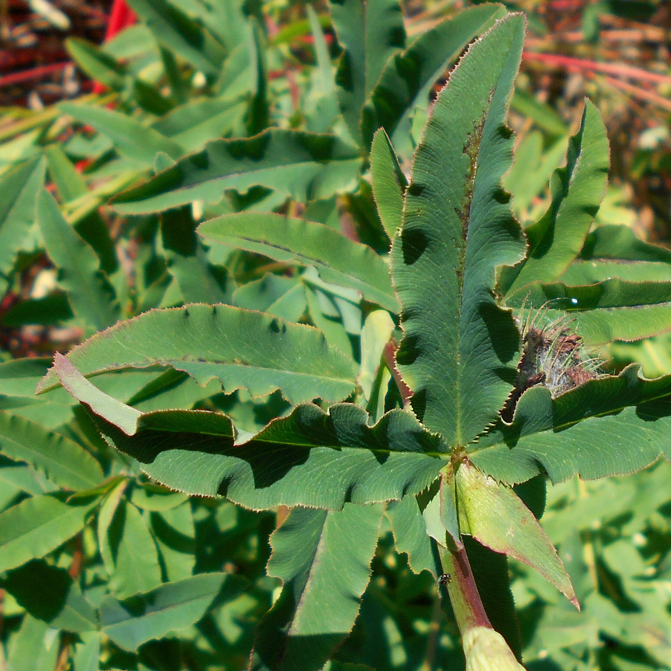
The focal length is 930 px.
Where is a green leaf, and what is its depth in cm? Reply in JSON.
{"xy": [461, 247], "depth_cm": 11.6}
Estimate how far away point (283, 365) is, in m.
0.135
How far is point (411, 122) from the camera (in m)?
0.161
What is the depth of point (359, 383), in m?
0.137
